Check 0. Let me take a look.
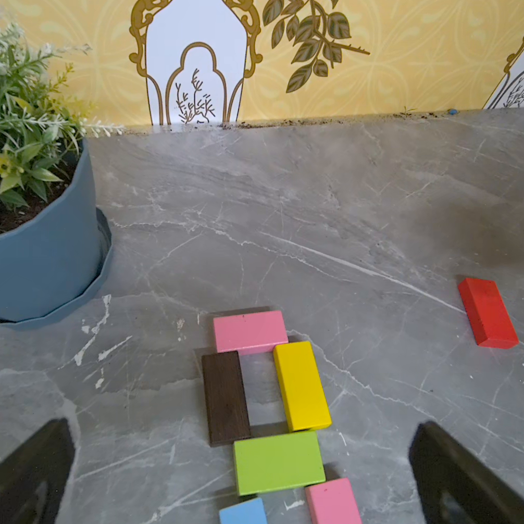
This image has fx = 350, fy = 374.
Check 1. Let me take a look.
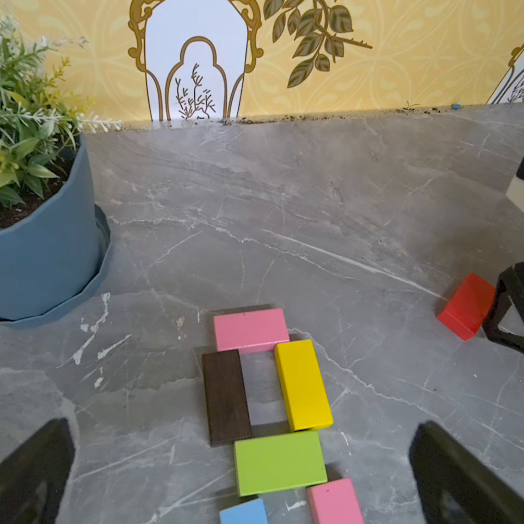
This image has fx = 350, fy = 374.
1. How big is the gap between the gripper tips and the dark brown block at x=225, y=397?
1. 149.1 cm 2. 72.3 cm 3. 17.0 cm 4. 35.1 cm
3
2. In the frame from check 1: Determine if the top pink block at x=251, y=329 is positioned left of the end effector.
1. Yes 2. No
2
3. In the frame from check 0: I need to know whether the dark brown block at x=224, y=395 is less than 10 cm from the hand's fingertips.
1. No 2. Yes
1
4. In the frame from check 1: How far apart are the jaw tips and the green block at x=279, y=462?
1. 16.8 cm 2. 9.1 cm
1
